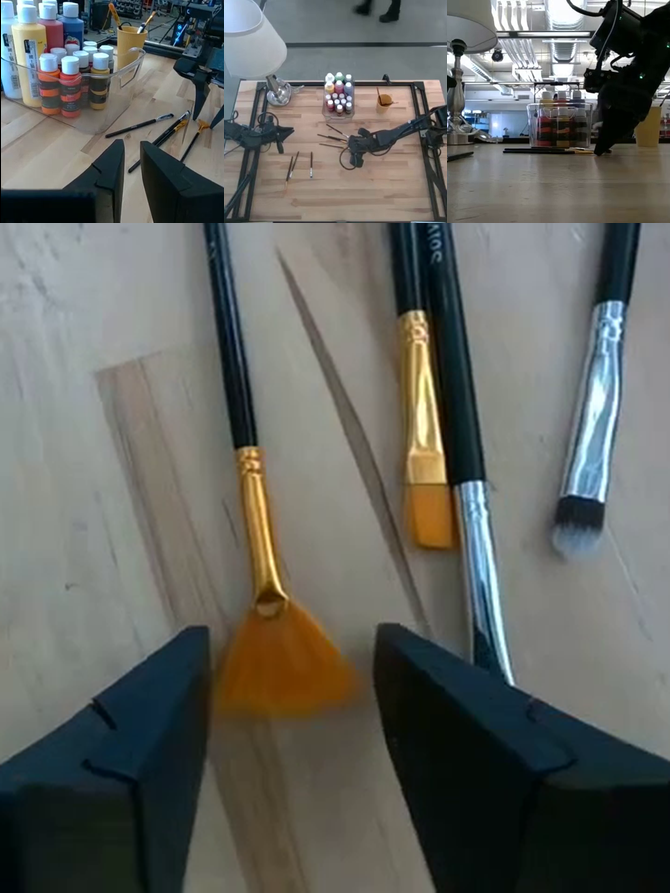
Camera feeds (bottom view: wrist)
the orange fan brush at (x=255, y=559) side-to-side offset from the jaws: Left by 0.4 in
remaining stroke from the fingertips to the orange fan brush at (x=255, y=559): 0.3 in
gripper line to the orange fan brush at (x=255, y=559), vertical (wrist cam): Up by 0.6 in
